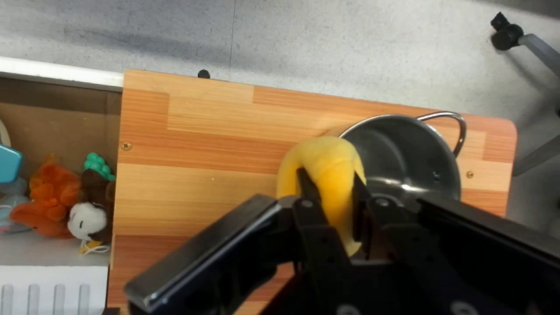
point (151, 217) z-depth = 0.28 meters
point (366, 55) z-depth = 0.90 meters
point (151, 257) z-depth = 0.28 meters
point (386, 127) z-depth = 0.27 meters
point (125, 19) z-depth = 0.76 meters
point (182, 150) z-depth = 0.28 meters
